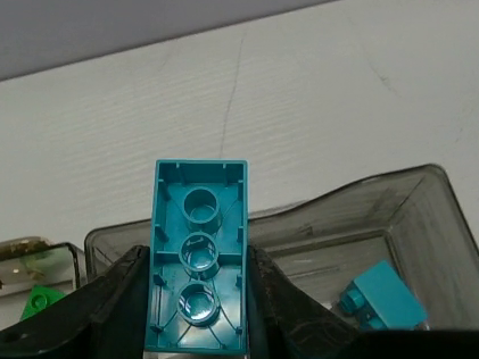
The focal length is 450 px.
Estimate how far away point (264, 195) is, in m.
0.261
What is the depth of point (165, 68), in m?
0.292
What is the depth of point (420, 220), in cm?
21.2
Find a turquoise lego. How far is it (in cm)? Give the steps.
Position in the image: (198, 236)
Opposite edges: (196, 352), (198, 161)
Apparent size = √((198 − 196)² + (352 − 161)²) = 191 px
True size ≈ 6.2 cm
Depth = focal length × true size / apparent size = 450 × 6.2 / 191 = 14.6 cm
